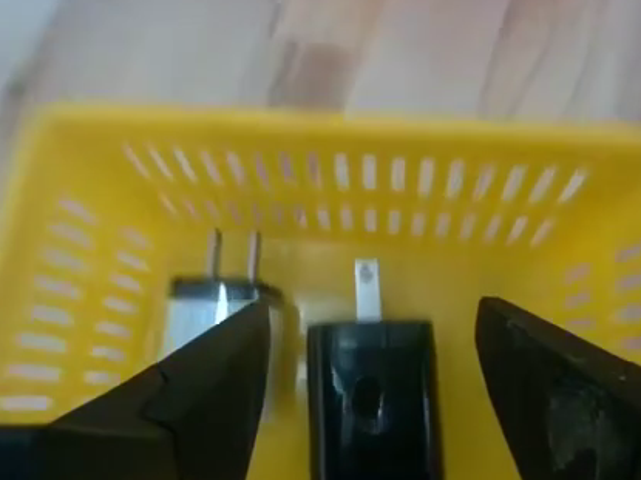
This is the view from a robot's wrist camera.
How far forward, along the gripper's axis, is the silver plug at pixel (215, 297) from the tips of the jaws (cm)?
Roughly 1.8 cm.
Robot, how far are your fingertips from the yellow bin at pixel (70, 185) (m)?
Roughly 0.087 m.
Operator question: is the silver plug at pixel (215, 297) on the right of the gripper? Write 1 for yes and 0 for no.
0
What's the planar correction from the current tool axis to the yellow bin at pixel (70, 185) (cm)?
7.9 cm to the left / 2.3 cm up.
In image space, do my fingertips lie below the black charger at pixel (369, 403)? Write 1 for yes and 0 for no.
0.
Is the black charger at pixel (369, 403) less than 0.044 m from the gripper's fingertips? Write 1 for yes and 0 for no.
1
